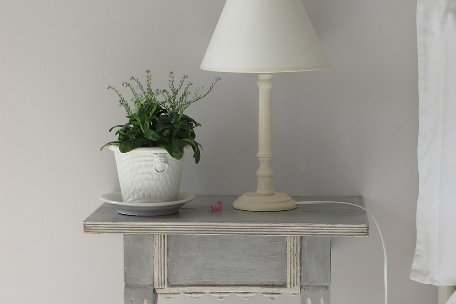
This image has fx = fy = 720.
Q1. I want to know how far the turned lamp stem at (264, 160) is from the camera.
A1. 1.34 m

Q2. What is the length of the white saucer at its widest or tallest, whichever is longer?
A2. 0.17 m

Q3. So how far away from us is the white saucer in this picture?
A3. 1.26 m

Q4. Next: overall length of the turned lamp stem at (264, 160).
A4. 0.26 m

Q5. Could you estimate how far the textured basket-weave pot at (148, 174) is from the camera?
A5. 1.27 m

